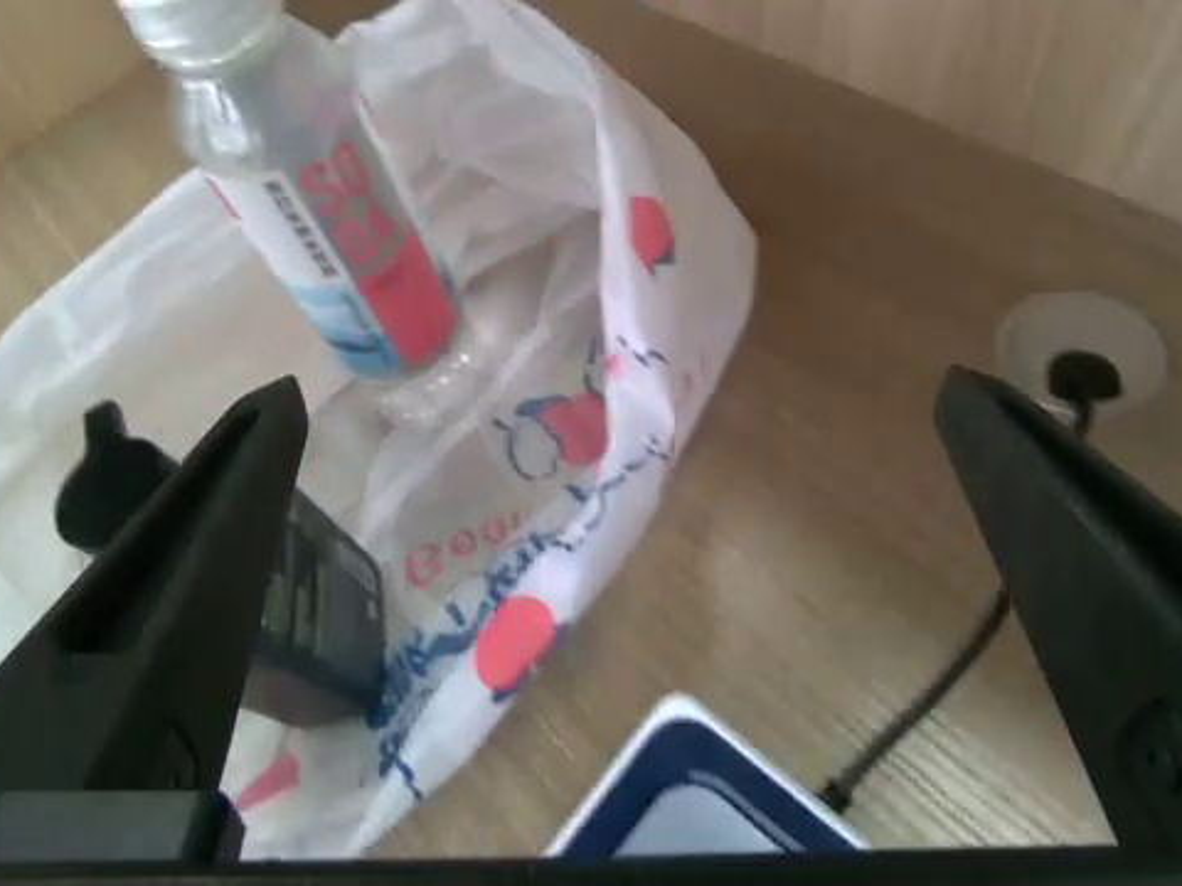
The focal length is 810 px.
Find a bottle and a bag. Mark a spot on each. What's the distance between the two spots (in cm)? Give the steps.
Bottle: pixel (269, 114), depth ~ 22.1 cm
Bag: pixel (515, 136), depth ~ 30.5 cm
Difference across the image ~ 6.9 cm
Depth difference = 30.5 - 22.1 = 8.4 cm
Distance = sqrt(difference across the image**2 + depth difference**2) = sqrt(6.9**2 + 8.4**2) = 10.9 cm
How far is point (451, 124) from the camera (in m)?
0.299
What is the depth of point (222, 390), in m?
0.341
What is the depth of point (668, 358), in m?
0.243
